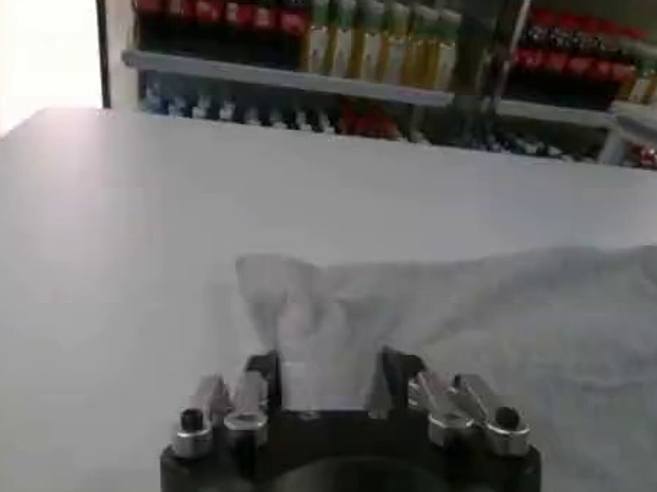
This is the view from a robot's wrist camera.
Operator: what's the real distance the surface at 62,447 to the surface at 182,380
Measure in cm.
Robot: ~5.5 cm
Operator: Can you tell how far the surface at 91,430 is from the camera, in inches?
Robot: ~7.2 in
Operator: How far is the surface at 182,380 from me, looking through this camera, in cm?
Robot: ~21.4 cm
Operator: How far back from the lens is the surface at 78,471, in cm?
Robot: ~16.8 cm
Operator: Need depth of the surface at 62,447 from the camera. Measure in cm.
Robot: ~17.4 cm
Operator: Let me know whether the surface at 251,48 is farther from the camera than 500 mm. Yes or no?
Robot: yes
